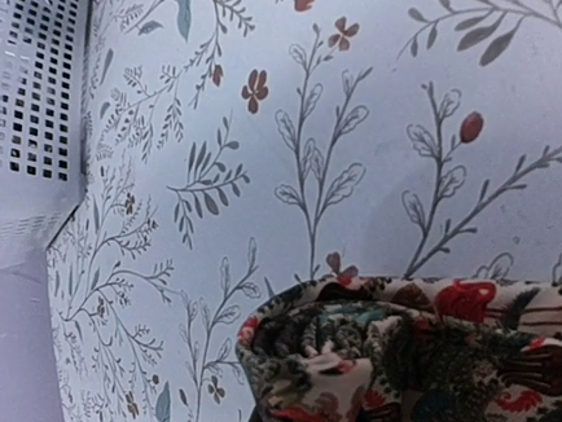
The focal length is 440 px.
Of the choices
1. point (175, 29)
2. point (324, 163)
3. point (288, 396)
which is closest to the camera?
point (288, 396)

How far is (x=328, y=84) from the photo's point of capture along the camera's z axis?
0.447 ft

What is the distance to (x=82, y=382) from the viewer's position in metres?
0.341

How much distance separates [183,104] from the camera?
0.210 m

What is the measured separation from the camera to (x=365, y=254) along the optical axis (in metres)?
0.122

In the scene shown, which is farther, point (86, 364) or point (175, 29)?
point (86, 364)

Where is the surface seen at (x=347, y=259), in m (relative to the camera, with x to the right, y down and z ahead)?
(0.019, 0.014, 0.127)

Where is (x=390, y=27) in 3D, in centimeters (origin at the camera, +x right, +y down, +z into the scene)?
(3.1, -5.3, 11.8)

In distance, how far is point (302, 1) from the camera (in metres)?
0.147

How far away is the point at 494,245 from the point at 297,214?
67mm

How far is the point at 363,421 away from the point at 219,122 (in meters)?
0.138

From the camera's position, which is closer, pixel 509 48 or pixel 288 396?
pixel 288 396

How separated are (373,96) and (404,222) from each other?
1.48 inches

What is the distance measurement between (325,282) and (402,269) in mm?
21

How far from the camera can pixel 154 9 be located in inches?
9.95

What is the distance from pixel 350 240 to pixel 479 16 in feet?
0.236

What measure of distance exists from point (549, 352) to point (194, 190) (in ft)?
0.514

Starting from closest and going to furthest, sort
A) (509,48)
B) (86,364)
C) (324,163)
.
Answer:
1. (509,48)
2. (324,163)
3. (86,364)

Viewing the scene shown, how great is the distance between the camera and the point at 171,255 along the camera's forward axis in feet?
0.690

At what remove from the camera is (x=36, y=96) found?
0.306 metres

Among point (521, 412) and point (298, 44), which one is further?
point (298, 44)

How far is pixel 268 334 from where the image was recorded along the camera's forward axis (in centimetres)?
8.7

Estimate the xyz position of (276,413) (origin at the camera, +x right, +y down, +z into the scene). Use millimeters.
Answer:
(-1, 33, 68)
